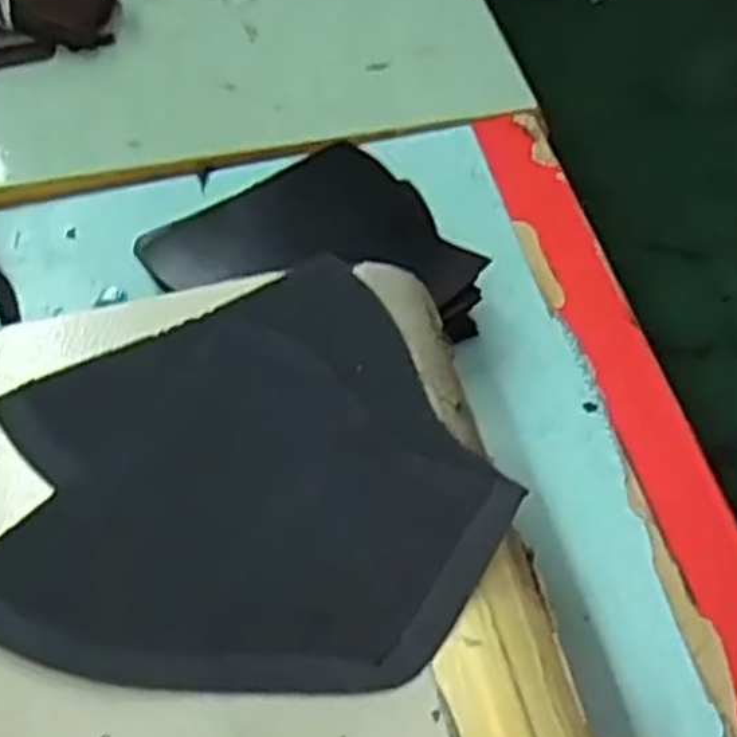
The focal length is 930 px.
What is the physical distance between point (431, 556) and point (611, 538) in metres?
0.188

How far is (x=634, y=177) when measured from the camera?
1.555 m

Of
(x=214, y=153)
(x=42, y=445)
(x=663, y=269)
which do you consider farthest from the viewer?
(x=663, y=269)

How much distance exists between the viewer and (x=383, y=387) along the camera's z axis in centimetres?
32.7

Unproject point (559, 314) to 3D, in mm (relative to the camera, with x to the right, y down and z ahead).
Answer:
(104, -29, 519)

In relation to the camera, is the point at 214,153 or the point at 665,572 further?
the point at 214,153

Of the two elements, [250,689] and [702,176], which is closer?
[250,689]

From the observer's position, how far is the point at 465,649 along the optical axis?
28.2 cm

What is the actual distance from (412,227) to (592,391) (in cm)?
13.2

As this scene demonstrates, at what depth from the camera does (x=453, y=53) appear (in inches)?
24.46

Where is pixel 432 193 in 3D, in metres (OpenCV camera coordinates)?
(0.038, -0.104, 0.564)

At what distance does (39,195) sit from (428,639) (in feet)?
1.264

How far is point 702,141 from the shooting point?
1.576 meters

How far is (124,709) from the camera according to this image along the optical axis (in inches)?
10.65

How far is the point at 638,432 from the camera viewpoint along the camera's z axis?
49.6 centimetres

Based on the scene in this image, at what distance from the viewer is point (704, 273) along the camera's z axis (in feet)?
4.736

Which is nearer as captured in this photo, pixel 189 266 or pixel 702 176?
pixel 189 266

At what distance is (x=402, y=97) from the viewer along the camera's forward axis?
608 millimetres

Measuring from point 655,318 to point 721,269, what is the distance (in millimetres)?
152

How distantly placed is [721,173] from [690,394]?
1.420 ft

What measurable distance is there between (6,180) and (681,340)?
105.0 centimetres

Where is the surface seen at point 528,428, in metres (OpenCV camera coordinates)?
(0.082, 0.031, 0.486)

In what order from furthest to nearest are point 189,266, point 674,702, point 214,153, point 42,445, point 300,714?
point 214,153
point 189,266
point 674,702
point 42,445
point 300,714
